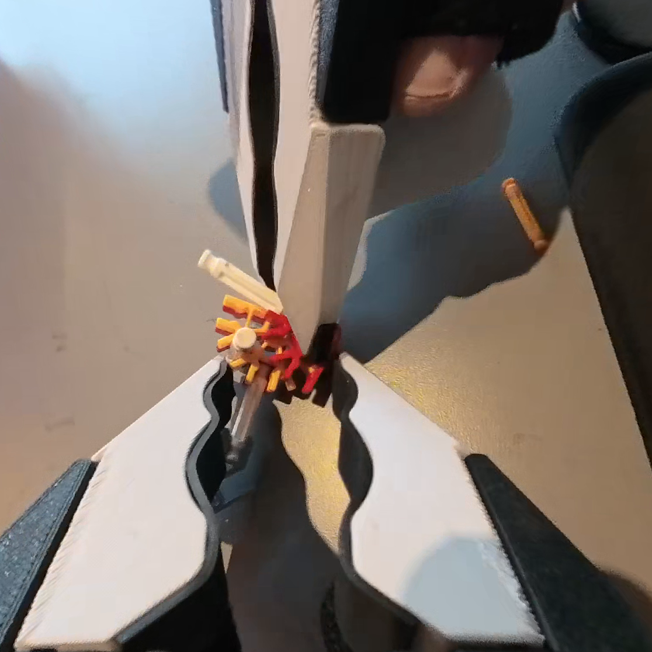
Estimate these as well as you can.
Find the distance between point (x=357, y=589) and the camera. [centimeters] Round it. About 6 centimetres.
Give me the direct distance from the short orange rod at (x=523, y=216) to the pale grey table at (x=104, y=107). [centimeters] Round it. Looks like 19 centimetres.
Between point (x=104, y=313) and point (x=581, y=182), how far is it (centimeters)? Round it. The distance is about 17 centimetres.
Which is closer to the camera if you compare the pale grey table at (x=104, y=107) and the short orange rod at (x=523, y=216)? The short orange rod is in front.
